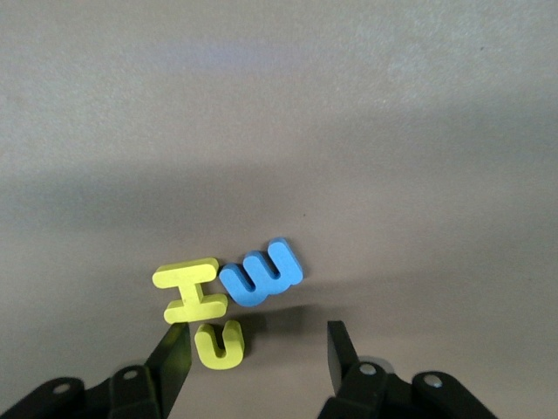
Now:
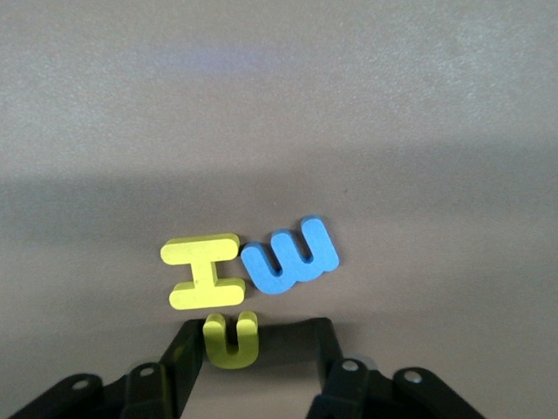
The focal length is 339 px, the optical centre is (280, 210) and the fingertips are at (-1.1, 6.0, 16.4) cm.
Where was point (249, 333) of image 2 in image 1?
[234, 340]
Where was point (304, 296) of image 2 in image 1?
[278, 305]
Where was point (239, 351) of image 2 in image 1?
[226, 354]
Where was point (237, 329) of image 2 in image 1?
[223, 337]
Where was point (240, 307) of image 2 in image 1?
[224, 317]
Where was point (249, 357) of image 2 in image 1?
[236, 359]
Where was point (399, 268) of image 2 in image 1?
[358, 276]
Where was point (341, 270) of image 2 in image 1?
[306, 281]
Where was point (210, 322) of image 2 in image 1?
[200, 333]
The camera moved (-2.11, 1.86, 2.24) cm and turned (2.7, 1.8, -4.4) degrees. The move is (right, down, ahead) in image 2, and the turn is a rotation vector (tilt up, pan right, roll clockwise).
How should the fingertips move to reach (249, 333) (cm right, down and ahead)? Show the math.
In image 1: (234, 340)
Lens distortion: small
Without the rotation = (234, 340) rotated by (-2.7, -1.8, 4.4) degrees = (211, 355)
Parallax in x = 211 − 249 = -38 px
Pixels from centre = 211 − 280 = -69 px
Depth = (focal length × move right − pixels from centre × move ahead) / parallax = (339 × (-2.11) − (-69) × 2.24) / (-38) = (-715.29 − (-154.56)) / (-38) = -560.73 / (-38) = 14.8 cm
Right of the camera = (x − centre x) × depth / focal length = (249 − 280) × 14.8 / 339 = -1.4 cm
Down from the camera = (y − centre y) × depth / focal length = (333 − 210) × 14.8 / 339 = 5.4 cm
From the fingertips = (right, down, depth) − fingertips = (-1.4, 5.4, 14.8) − (-1.1, 6.0, 16.4) = (-0.3, -0.6, -1.6) cm
Between the fingers? yes
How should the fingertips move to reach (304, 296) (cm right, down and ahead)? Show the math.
In image 1: (278, 305)
Lens distortion: small
Without the rotation = (278, 305) rotated by (-2.7, -1.8, 4.4) degrees = (259, 322)
Parallax in x = 259 − 304 = -45 px
Pixels from centre = 259 − 280 = -21 px
Depth = (focal length × move right − pixels from centre × move ahead) / parallax = (339 × (-2.11) − (-21) × 2.24) / (-45) = (-715.29 − (-47.04)) / (-45) = -668.25 / (-45) = 14.8 cm
Right of the camera = (x − centre x) × depth / focal length = (304 − 280) × 14.8 / 339 = 1.0 cm
Down from the camera = (y − centre y) × depth / focal length = (296 − 210) × 14.8 / 339 = 3.8 cm
From the fingertips = (right, down, depth) − fingertips = (1.0, 3.8, 14.8) − (-1.1, 6.0, 16.4) = (2.1, -2.2, -1.6) cm
Between the fingers? no
